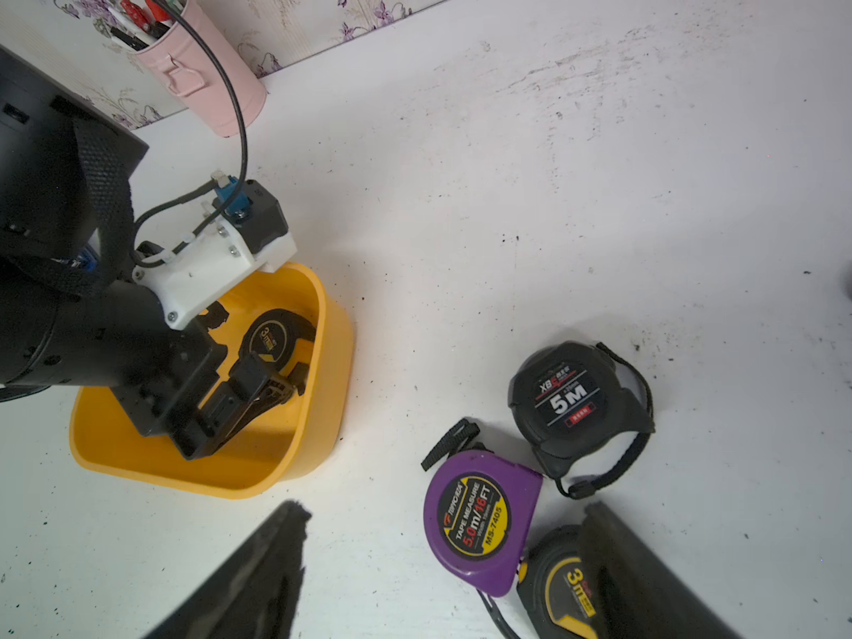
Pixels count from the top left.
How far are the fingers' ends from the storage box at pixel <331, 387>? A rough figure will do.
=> I estimate 19 centimetres.
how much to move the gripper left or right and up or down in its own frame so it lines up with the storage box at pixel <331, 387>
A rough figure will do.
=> The sideways and vertical offset from the gripper's axis to the storage box at pixel <331, 387> is 8 centimetres to the left and 8 centimetres down.
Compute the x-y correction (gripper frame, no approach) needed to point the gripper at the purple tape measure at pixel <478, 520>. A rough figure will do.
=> Move 3 centimetres to the right and 11 centimetres down.
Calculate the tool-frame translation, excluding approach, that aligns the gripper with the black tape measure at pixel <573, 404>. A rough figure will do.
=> Aligning the claw with the black tape measure at pixel <573, 404> in gripper coordinates takes 8 centimetres to the right and 5 centimetres down.
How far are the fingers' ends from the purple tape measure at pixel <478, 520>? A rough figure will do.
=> I estimate 14 centimetres.
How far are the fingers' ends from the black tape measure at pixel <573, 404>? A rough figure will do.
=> I estimate 15 centimetres.
